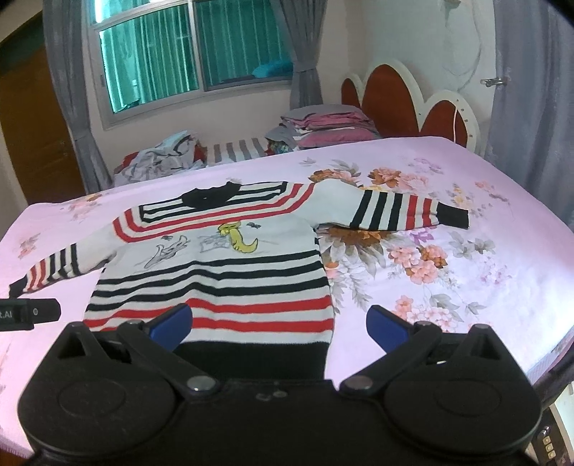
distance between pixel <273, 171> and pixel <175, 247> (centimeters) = 37
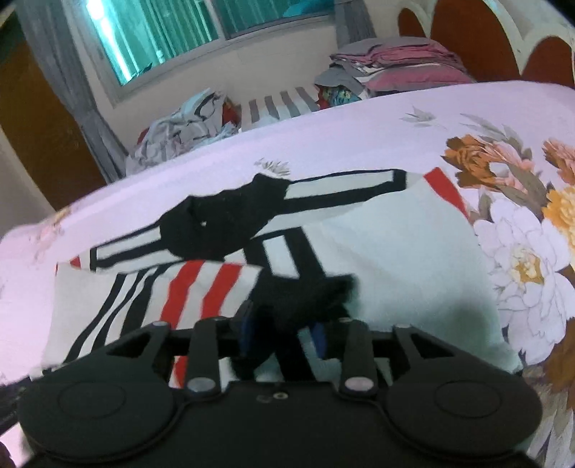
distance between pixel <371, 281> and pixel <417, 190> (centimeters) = 10
